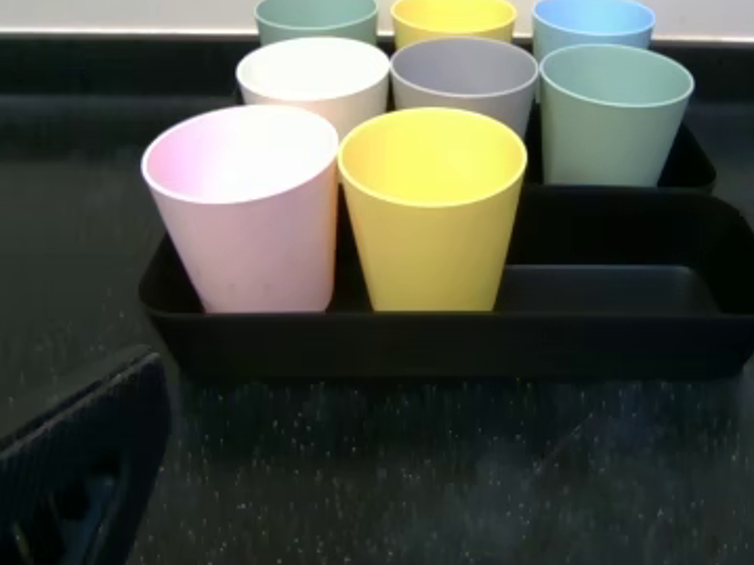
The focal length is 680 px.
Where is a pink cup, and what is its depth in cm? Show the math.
Pixel: (240, 162)
Edges: (239, 108), (239, 311)
Apparent size = 311 − 108 = 203 px
Actual size ≈ 8.5 cm
Distance = focal length × actual size ÷ apparent size = 680 × 8.5 ÷ 203 = 28.5 cm
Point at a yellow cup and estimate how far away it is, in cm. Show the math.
Pixel: (435, 158)
Edges: (432, 108), (432, 309)
Apparent size = 309 − 108 = 201 px
Actual size ≈ 8.7 cm
Distance = focal length × actual size ÷ apparent size = 680 × 8.7 ÷ 201 = 29.4 cm
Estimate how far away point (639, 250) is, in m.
0.343
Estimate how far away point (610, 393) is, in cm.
28.3
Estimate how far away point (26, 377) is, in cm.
28.4
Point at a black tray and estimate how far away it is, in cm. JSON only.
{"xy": [641, 293], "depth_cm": 33.4}
